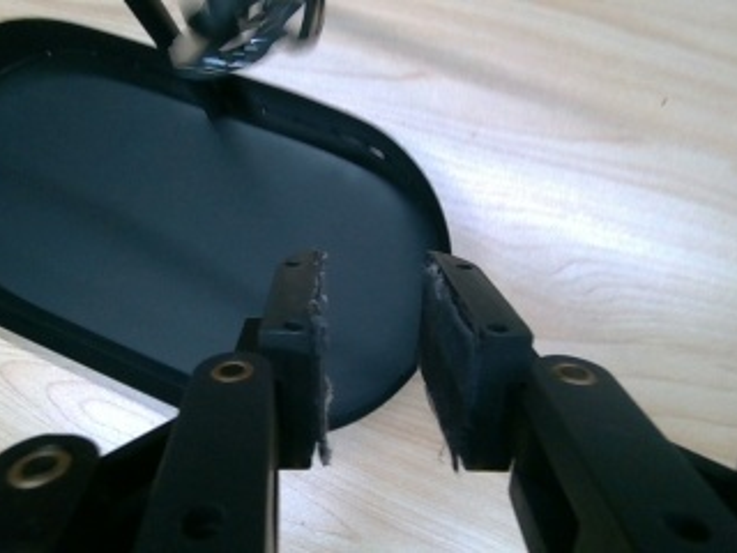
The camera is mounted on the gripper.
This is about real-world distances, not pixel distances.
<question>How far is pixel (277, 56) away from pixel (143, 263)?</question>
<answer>13.4 centimetres</answer>
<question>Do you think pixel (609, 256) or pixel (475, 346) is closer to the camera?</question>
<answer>pixel (475, 346)</answer>
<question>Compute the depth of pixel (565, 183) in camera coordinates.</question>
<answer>25.7 centimetres</answer>
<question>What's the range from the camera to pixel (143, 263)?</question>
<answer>25.5 centimetres</answer>
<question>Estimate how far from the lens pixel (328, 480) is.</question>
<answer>23.9 centimetres</answer>
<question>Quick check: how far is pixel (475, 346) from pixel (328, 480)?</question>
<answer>18.6 centimetres</answer>
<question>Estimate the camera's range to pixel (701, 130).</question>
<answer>25.9 centimetres</answer>
